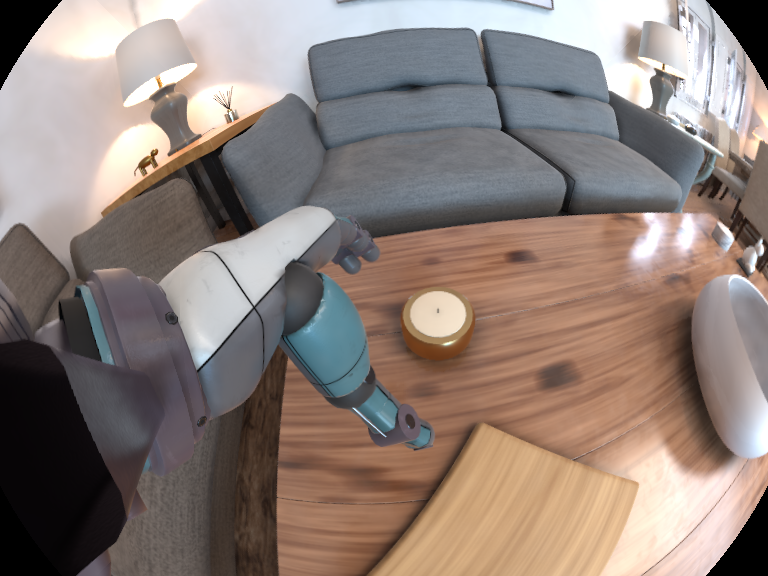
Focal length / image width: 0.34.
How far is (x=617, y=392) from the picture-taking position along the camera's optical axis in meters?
0.259

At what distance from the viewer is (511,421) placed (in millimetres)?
283

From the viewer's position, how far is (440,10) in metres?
0.839

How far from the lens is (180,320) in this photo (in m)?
0.055

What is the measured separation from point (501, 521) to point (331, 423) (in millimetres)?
257

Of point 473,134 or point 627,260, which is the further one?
point 473,134

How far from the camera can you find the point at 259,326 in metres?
0.073

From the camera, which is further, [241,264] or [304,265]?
[304,265]

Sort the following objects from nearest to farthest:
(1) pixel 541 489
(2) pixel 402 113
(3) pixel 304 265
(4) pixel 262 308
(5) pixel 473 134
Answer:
1. (4) pixel 262 308
2. (3) pixel 304 265
3. (1) pixel 541 489
4. (5) pixel 473 134
5. (2) pixel 402 113

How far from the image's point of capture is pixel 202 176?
4.891ft

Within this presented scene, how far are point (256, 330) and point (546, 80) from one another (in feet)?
5.404

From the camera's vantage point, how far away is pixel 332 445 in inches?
11.83

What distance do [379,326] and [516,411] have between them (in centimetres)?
24.8

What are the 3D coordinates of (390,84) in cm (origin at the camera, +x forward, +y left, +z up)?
(96.0, -3.0, 95.3)

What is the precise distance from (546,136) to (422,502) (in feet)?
4.458

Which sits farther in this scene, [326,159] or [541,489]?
[326,159]

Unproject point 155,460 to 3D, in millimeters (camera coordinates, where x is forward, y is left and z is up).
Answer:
(37, 59, -44)

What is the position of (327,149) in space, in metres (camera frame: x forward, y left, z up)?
(1.074, 0.263, 0.644)

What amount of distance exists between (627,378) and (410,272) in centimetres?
43.9

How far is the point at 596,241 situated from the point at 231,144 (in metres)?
1.008

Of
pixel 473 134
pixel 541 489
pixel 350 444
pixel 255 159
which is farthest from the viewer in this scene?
pixel 473 134

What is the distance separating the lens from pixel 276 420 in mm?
724

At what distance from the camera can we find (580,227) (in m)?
0.506
